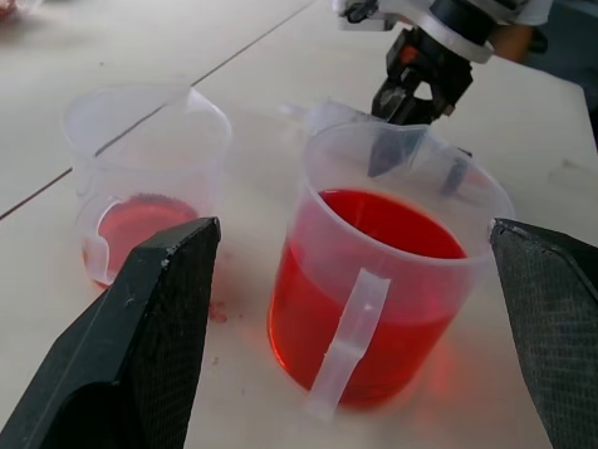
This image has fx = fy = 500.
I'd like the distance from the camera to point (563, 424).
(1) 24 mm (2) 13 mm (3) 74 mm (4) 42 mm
3
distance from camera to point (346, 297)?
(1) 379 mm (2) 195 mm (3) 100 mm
2
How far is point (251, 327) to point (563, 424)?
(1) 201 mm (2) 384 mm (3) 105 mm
1
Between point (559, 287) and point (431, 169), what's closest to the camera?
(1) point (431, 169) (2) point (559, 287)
2
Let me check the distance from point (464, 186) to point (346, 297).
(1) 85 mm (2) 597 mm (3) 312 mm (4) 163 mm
1
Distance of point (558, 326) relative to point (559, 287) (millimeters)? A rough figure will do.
6 mm
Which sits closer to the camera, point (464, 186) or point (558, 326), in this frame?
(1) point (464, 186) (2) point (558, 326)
2
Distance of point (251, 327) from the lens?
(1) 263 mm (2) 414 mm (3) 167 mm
1
